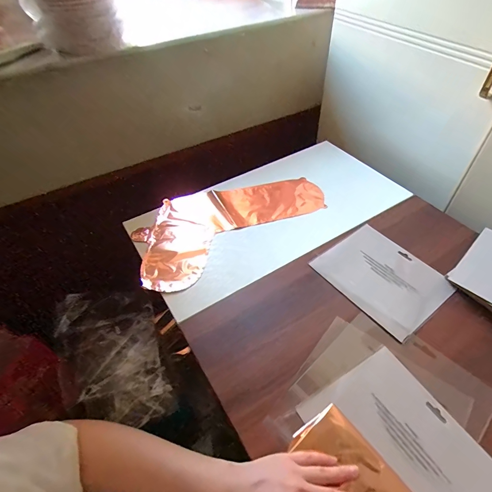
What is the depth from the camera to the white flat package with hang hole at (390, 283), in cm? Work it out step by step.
Edges: (339, 241), (430, 317)
True size across the line of sight: about 20.5 cm
Size in pixels = sqrt((430 - 339)^2 + (317 - 241)^2) = 119 px
Focal length: about 310 px
Distance = focal length * true size / size in pixels = 310 * 20.5 / 119 = 53.4 cm
